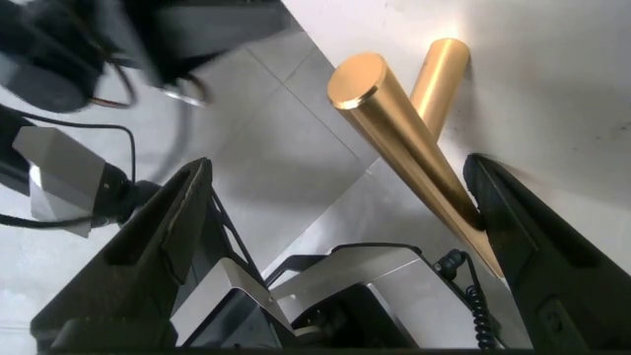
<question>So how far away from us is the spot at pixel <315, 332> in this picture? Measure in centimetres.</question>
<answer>about 52.7 cm</answer>
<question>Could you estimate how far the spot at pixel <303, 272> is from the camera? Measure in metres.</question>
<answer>about 0.666 m</answer>
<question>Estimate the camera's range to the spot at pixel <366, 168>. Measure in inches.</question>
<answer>about 35.0 in</answer>
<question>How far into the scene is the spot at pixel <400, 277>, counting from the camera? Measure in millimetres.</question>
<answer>about 582 mm</answer>
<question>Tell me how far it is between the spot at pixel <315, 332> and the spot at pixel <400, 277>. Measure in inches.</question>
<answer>about 7.1 in</answer>
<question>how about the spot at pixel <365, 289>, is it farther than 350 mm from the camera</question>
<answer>yep</answer>
